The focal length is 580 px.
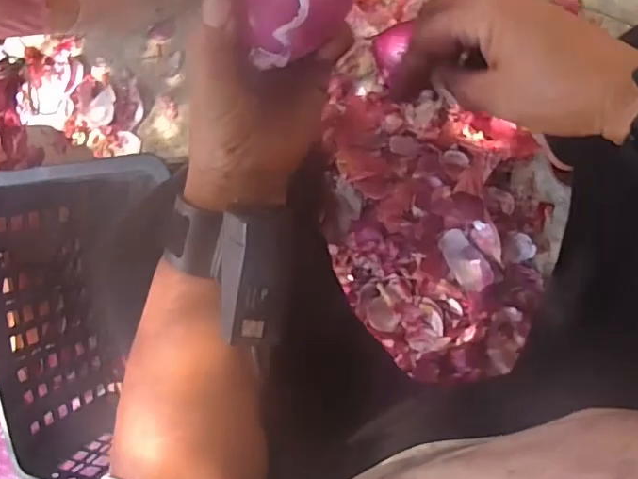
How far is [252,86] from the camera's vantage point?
10.68 inches

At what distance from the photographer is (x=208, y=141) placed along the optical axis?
28.5 centimetres

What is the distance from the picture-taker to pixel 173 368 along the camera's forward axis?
300 mm

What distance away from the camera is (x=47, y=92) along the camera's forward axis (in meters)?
0.94

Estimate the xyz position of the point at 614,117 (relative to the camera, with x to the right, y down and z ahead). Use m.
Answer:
(0.129, -0.056, 0.229)

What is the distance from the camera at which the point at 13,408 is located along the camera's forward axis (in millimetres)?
760

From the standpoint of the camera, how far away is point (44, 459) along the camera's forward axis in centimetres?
76.4

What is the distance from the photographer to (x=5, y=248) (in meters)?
0.78

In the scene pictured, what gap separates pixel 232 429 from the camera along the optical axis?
12.03 inches

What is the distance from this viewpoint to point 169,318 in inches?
12.04

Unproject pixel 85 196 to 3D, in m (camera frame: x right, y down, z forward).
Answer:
(-0.410, -0.077, 0.953)
